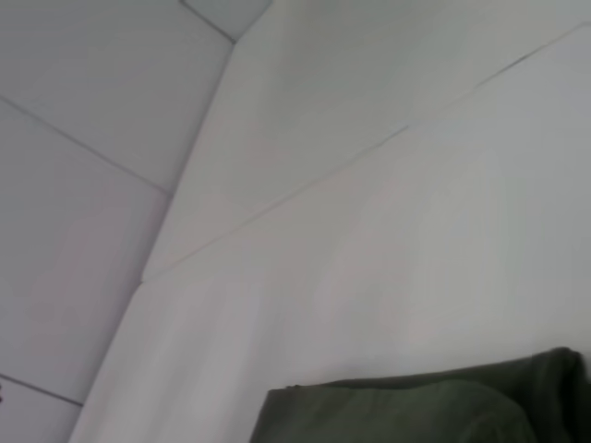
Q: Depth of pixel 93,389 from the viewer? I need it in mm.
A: Roughly 844 mm.
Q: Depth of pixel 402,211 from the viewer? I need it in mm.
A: Roughly 419 mm.
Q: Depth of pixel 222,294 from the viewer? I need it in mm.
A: Roughly 618 mm.
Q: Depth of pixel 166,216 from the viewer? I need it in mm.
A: Roughly 991 mm.
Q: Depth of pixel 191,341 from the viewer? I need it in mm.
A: Roughly 623 mm.
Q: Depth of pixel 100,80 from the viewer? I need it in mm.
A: Roughly 1035 mm.
